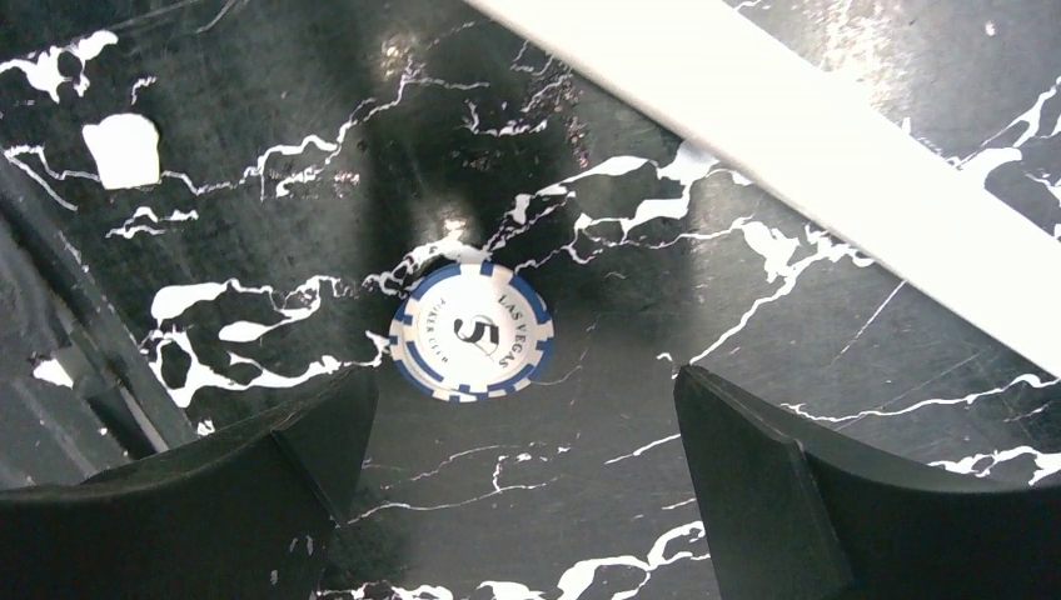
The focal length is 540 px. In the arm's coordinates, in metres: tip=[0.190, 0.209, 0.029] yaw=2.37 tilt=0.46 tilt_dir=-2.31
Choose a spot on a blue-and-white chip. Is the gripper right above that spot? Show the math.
Blue-and-white chip: pixel (473, 321)
Spot straight below the gripper: (524, 363)
Offset right in the picture ≈ -0.014 m
Offset up in the picture ≈ 0.014 m
Picture right, in the arm's axes = (cos(yaw), sin(yaw)) = (cos(2.37), sin(2.37)) = (-0.717, 0.697)
Picture up, in the arm's axes = (-sin(yaw), cos(yaw)) = (-0.697, -0.717)
Move = offset right * picture right + offset up * picture up = -0.014 * (-0.717, 0.697) + 0.014 * (-0.697, -0.717) = (0.000, -0.020) m
Goal = tip + move = (0.190, 0.209) + (0.000, -0.020) = (0.190, 0.189) m
Distance to move = sqrt(0.000^2 + (-0.020)^2) = 0.02000 m
Lined up (within 0.02 m)? 0.02000 >= 0.02, so no
